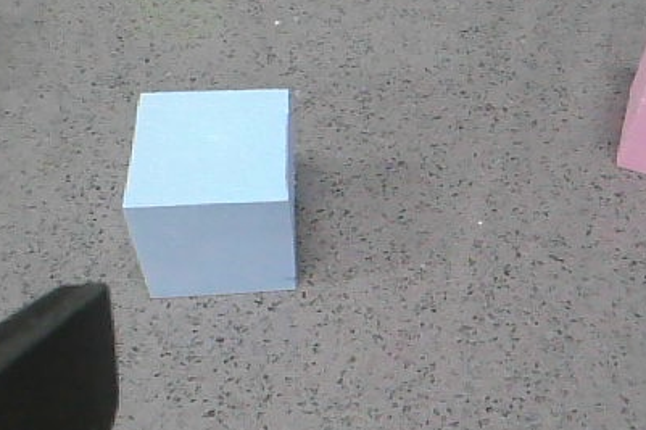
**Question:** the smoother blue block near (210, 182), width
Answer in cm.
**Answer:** Maybe 6.0 centimetres.

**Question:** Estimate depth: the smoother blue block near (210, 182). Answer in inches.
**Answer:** Around 11.5 inches.

